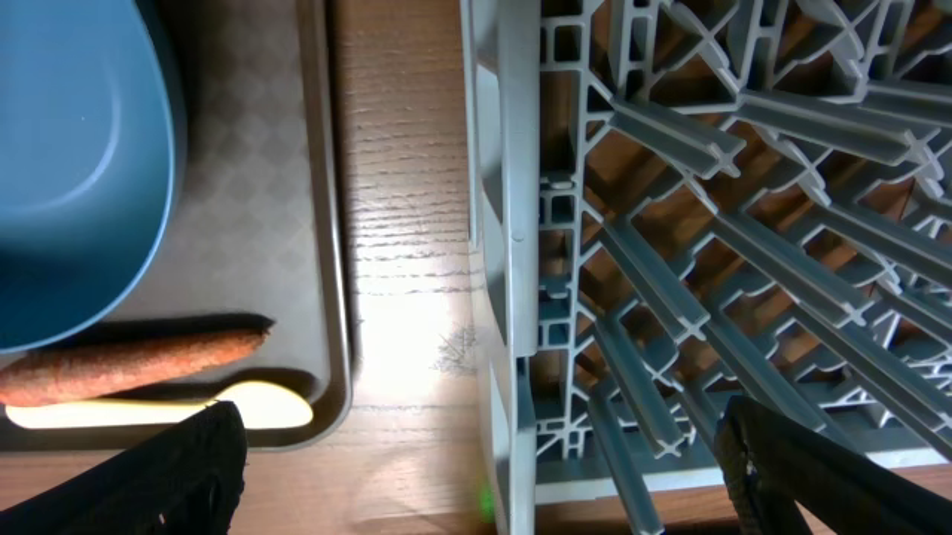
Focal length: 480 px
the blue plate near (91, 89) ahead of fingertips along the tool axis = 5.0 inches
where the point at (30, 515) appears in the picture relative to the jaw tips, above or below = below
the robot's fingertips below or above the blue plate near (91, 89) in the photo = below
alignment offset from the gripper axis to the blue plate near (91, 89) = left by 5.9 inches, up by 2.2 inches
